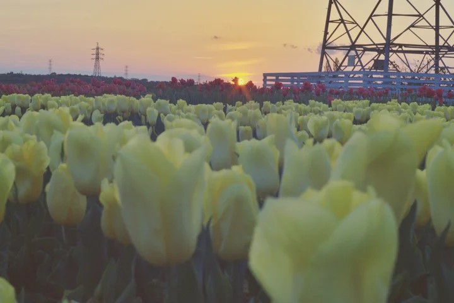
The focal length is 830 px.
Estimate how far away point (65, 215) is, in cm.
60.7
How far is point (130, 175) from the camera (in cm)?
41.7
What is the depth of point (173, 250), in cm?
44.7
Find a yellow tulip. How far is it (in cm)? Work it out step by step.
Location: (161, 197)
Opposite edges: (145, 136), (171, 264)
Size in the image = √((171 - 145)² + (264 - 136)²) = 131 px
True size ≈ 6.8 cm
Distance from the camera = focal length × true size / size in the image = 830 × 6.8 / 131 = 43.1 cm
